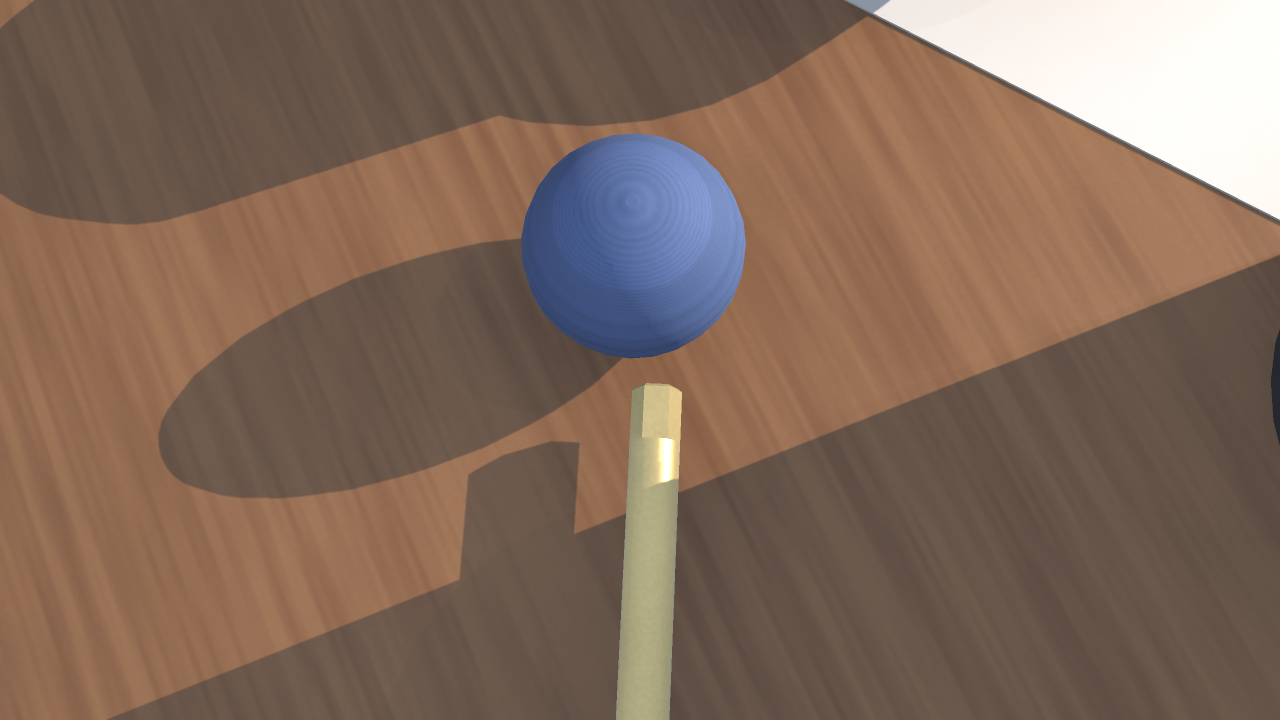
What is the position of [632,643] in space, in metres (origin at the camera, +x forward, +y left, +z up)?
(0.222, 0.001, -0.047)

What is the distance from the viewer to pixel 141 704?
236 mm

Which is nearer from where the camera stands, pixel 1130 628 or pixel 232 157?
pixel 1130 628

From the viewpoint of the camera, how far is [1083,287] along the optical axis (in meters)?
0.256

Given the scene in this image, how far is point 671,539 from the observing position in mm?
228

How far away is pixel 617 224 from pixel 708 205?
17mm

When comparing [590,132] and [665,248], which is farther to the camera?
[590,132]

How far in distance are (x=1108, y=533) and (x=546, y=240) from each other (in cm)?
11.5

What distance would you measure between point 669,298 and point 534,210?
0.094ft

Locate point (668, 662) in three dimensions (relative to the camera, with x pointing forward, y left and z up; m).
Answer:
(0.223, -0.005, -0.051)

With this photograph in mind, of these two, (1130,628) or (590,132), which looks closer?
(1130,628)

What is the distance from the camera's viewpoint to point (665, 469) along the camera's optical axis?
230 millimetres

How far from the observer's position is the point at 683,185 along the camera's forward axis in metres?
0.222

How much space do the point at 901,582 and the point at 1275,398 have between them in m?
0.078

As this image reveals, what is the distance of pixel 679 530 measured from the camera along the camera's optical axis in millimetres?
244

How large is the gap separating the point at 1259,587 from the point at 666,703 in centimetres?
11.0

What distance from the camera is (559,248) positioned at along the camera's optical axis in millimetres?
222

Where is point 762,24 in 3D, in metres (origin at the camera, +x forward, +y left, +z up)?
(0.273, -0.025, 0.069)

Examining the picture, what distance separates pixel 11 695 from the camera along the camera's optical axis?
0.776 feet

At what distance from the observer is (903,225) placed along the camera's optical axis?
260 mm

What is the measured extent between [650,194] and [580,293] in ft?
0.066
